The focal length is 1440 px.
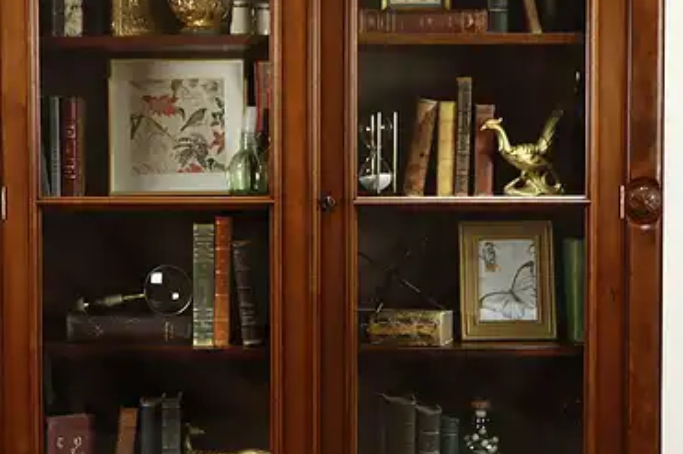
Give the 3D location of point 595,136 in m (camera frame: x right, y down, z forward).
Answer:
(0.46, -0.16, 2.65)

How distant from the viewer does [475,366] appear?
2.71 m

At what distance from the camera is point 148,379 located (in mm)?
2694

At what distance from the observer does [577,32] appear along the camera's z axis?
2.65 meters

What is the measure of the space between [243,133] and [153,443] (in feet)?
1.98

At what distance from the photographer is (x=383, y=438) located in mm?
2669

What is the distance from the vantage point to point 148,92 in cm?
268

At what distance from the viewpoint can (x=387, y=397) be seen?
2.67 meters

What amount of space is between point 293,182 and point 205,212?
0.58 ft

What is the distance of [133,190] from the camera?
105 inches

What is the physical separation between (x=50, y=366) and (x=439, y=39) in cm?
94

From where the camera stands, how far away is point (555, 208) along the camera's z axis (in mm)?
2672

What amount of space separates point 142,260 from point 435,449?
0.65 meters

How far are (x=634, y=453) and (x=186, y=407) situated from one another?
83cm

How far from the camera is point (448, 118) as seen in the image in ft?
8.84

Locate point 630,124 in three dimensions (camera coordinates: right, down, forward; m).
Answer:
(0.52, -0.19, 2.64)

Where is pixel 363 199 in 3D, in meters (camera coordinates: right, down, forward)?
(0.04, -0.05, 2.65)

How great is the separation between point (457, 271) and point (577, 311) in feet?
0.76
